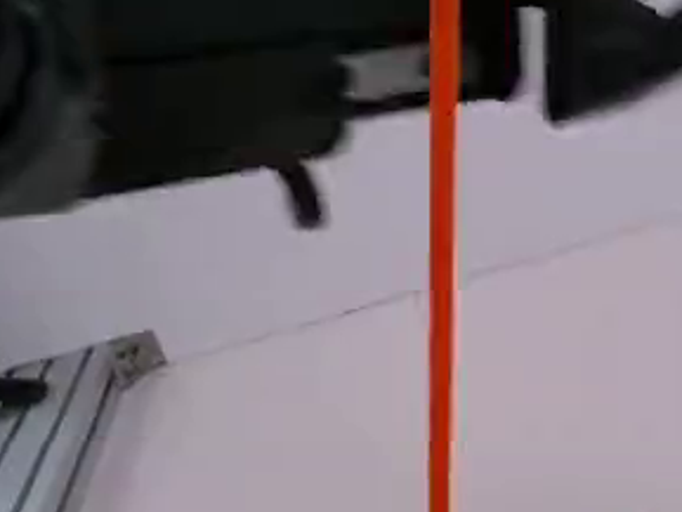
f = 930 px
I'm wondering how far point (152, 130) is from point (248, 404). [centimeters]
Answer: 61.5
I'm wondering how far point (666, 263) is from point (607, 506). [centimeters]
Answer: 30.7
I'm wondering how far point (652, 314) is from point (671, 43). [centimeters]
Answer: 58.9
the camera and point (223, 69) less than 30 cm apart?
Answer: Yes
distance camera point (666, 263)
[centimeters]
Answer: 76.4
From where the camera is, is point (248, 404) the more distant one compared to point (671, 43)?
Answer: Yes
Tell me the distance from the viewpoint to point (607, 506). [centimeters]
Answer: 51.8
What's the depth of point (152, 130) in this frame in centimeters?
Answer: 16.3
